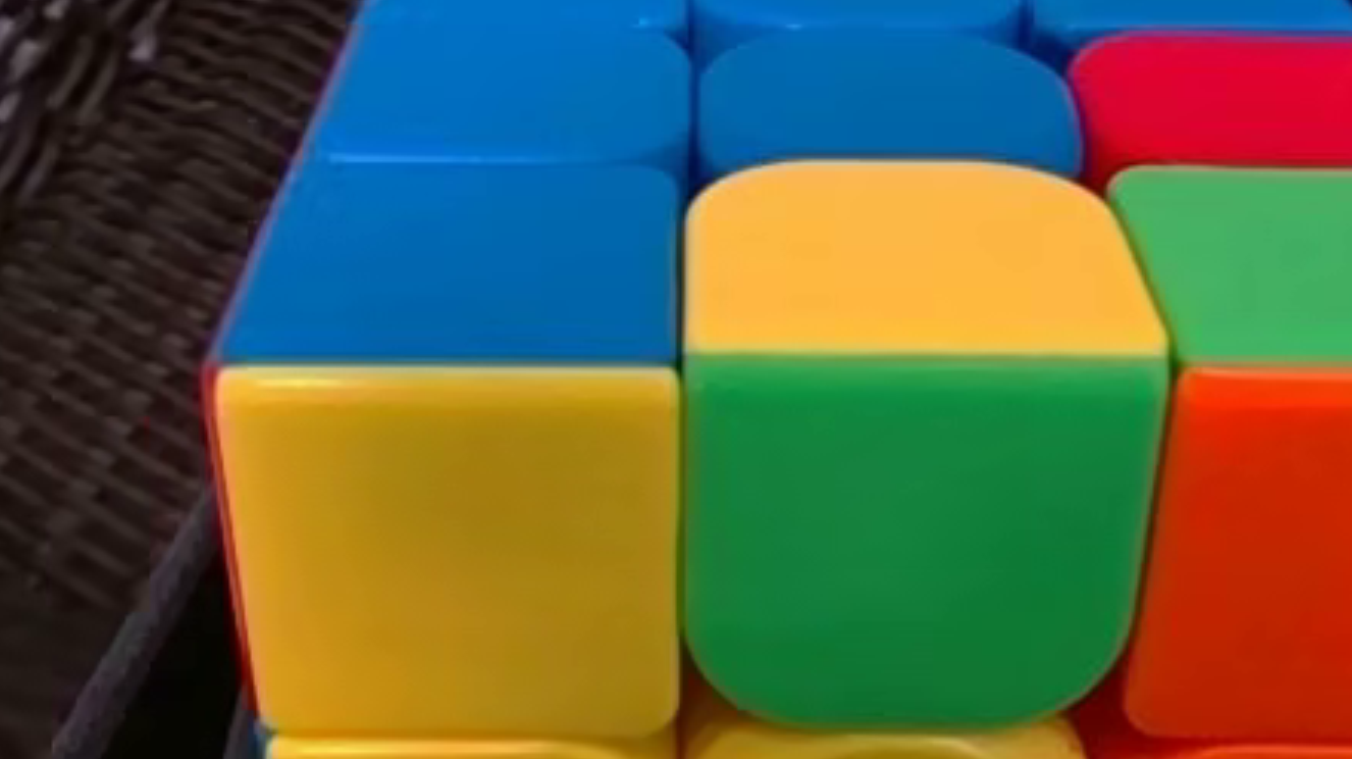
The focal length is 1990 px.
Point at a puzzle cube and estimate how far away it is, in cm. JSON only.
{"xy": [919, 319], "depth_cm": 8.3}
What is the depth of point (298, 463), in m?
0.083
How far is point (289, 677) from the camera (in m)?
0.090
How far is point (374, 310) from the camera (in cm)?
8.5
